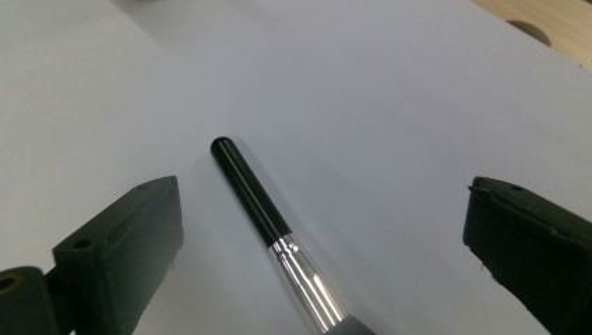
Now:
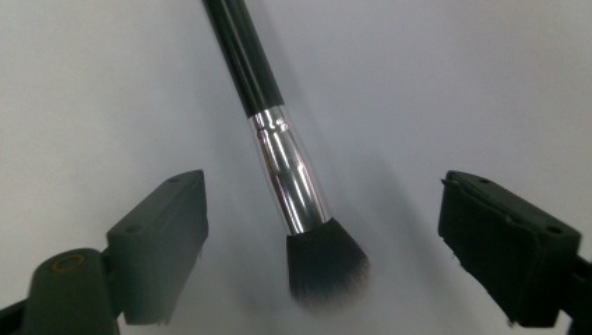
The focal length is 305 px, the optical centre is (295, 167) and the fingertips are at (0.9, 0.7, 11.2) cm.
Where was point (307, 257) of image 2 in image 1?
out of view
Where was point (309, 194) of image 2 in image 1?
[327, 300]
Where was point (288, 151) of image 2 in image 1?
[303, 266]
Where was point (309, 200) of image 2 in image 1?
[328, 305]
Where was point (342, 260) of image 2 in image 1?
out of view
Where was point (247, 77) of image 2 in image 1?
[262, 218]
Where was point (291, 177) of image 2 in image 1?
[309, 287]
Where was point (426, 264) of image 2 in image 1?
out of view
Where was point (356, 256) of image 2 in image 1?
out of view
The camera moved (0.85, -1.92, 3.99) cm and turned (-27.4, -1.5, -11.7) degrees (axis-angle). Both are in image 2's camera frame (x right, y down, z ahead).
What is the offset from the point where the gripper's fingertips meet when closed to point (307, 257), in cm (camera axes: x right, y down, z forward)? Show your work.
Same point in image 1: out of view, so can't triangulate
Depth ≈ 11.8 cm
Right of the camera = (x − centre x) × depth ÷ focal length = (307 − 295) × 11.8 ÷ 305 = 0.5 cm
Down from the camera = (y − centre y) × depth ÷ focal length = (257 − 167) × 11.8 ÷ 305 = 3.5 cm
Offset = (right, down, depth) − fingertips = (0.5, 3.5, 11.8) − (0.9, 0.7, 11.2) = (-0.4, 2.8, 0.6) cm
Is that point where the fingertips would close? no
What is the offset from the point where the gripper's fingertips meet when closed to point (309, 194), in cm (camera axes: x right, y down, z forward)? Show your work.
Same point in image 1: (327, 300)
Lens distortion: small
Corrected for the turn = (327, 300) rotated by (27.4, 1.5, 11.7) degrees = (321, 152)
Parallax in y = 152 − 194 = -42 px
Pixels from centre = 152 − 167 = -15 px
Depth = (focal length × move down − pixels from centre × move ahead) ÷ parallax = (305 × (-1.92) − (-15) × 3.99) ÷ (-42) = (-585.6 − (-59.85)) ÷ (-42) = -525.75 ÷ (-42) = 12.5 cm
Right of the camera = (x − centre x) × depth ÷ focal length = (309 − 295) × 12.5 ÷ 305 = 0.6 cm
Down from the camera = (y − centre y) × depth ÷ focal length = (194 − 167) × 12.5 ÷ 305 = 1.1 cm
Offset = (right, down, depth) − fingertips = (0.6, 1.1, 12.5) − (0.9, 0.7, 11.2) = (-0.3, 0.4, 1.3) cm
Is that point where the fingertips would close? maybe
